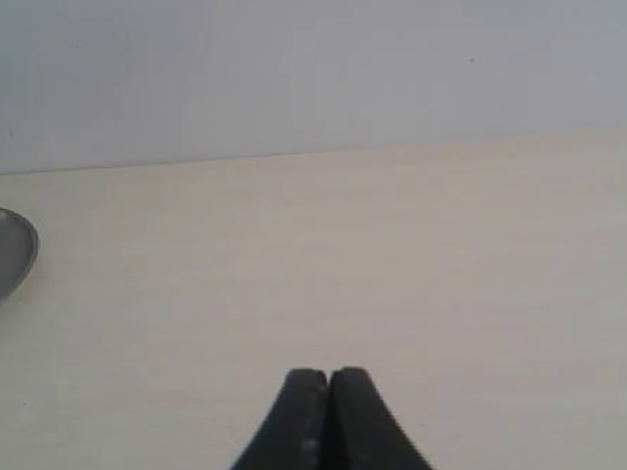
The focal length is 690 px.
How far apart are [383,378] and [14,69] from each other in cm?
51.1

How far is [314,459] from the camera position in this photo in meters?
0.087

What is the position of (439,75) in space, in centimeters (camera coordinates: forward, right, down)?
(66.9, 12.3, -15.5)

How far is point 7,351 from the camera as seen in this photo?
47.6 cm

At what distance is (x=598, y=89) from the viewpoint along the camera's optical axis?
0.666m

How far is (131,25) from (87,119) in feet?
0.382

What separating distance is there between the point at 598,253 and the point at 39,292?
42.2 cm

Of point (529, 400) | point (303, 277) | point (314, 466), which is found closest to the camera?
point (314, 466)

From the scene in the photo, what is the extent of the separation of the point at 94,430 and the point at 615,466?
11.11 inches

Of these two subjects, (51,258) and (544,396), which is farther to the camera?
(51,258)

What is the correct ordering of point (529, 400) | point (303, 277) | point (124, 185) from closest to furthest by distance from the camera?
point (529, 400) < point (303, 277) < point (124, 185)

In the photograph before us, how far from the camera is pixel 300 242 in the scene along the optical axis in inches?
22.24

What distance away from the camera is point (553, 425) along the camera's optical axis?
0.373 meters

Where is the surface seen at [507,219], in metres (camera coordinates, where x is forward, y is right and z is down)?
(0.565, 0.159, -0.013)

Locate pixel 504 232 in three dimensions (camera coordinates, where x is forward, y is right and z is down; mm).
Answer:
(548, 152, -2)

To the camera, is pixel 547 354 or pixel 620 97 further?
pixel 620 97

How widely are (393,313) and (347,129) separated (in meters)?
0.288

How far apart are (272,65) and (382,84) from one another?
0.109 metres

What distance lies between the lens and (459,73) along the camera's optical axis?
66.7cm

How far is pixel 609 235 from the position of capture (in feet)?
1.745

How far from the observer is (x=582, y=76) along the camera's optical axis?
66.0 cm

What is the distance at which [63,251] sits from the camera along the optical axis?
0.589 metres
